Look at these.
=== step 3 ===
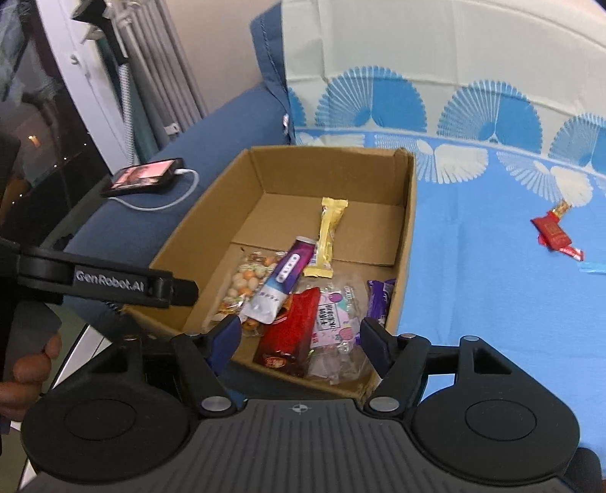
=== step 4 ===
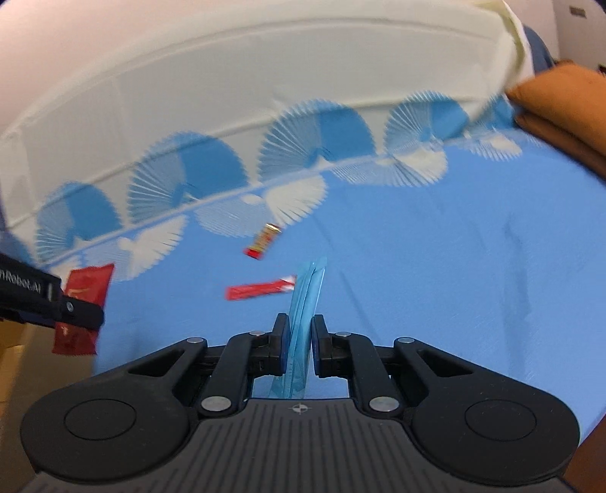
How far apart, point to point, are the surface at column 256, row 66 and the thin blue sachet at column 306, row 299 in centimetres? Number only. 53.8
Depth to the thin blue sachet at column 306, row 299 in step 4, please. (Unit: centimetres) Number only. 13.3
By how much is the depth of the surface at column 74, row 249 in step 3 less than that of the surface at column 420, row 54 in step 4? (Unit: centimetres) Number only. 22.2
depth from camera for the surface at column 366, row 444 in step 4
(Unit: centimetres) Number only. 4.3
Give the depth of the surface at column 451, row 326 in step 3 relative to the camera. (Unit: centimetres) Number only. 31.4
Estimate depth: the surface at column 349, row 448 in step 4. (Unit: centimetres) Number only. 4.2
